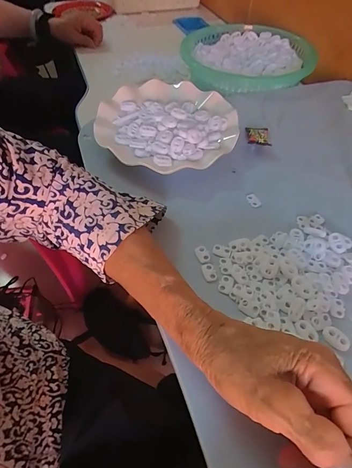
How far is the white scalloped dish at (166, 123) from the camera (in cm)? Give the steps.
Edges: (93, 124), (239, 132)
Real size ≈ 19.4 cm
Size in the image = √((239 - 93)² + (132 - 124)²) = 146 px
Focal length ≈ 310 px
Depth = focal length × real size / size in the image = 310 × 19.4 / 146 = 41.2 cm
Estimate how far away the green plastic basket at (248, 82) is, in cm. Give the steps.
Edges: (180, 55), (318, 55)
Real size ≈ 26.1 cm
Size in the image = 318 - 180 = 138 px
Depth = focal length × real size / size in the image = 310 × 26.1 / 138 = 58.6 cm
